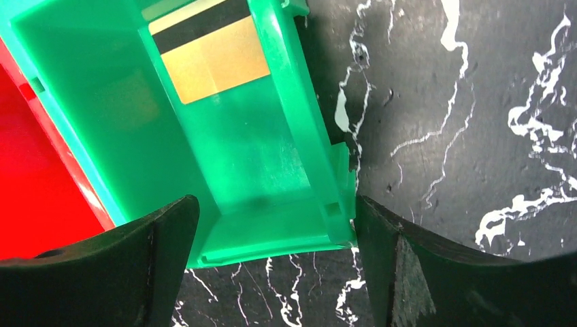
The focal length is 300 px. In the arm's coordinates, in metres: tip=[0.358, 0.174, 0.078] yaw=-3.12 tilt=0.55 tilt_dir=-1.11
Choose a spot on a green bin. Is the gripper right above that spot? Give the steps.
Green bin: at (179, 100)
Going straight down, the gripper lands at: (298, 161)
Offset right in the picture ≈ -0.082 m
Offset up in the picture ≈ 0.040 m
Picture right, in the arm's axes = (cos(yaw), sin(yaw)) = (cos(-3.12), sin(-3.12)) = (-1.000, -0.022)
Picture up, in the arm's axes = (-sin(yaw), cos(yaw)) = (0.022, -1.000)
Move = offset right × picture right + offset up × picture up = -0.082 × (-1.000, -0.022) + 0.040 × (0.022, -1.000) = (0.083, -0.038) m
New position = tip + move = (0.358, 0.174) + (0.083, -0.038) = (0.441, 0.136) m
Length of the move = √(0.083² + (-0.038)²) = 0.091 m
Lined up (within 0.02 m)? 0.091 ≥ 0.02, so no
